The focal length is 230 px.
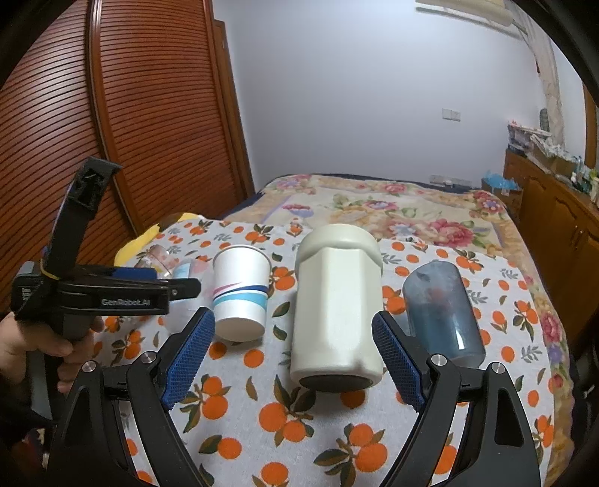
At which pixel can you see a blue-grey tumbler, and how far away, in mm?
(442, 311), 155 mm

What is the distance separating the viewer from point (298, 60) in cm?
150.8

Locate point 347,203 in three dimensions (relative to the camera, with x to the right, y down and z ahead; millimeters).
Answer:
(258, -213, 1056)

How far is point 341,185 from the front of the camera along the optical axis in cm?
121.7

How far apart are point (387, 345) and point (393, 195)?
3.680 feet

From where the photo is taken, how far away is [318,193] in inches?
45.21

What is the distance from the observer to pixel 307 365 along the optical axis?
0.135 m

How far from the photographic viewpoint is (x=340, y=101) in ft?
5.399

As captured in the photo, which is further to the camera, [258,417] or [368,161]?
[368,161]

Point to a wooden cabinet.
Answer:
[553, 224]

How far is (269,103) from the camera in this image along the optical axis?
1853 millimetres

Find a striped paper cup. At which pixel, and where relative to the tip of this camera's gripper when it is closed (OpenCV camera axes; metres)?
(241, 292), offset (-0.048, 0.004, 0.077)

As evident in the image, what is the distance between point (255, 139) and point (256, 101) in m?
0.407

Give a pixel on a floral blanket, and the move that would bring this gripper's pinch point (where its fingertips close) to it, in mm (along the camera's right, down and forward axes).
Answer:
[393,209], offset (451, -212, 827)

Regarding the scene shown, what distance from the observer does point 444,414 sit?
4.5cm

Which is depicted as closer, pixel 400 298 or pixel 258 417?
pixel 258 417

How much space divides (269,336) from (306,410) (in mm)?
88

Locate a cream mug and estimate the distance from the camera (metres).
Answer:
(337,306), 0.157 metres

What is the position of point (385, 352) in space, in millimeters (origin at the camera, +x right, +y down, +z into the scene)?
(45, 50, 97)

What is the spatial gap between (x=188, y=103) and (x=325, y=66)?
1.312m

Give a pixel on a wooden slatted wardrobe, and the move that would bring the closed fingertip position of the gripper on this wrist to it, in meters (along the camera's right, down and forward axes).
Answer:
[131, 131], offset (-0.603, -0.473, 0.489)

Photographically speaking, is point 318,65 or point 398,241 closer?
point 398,241

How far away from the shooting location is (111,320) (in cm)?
25.1
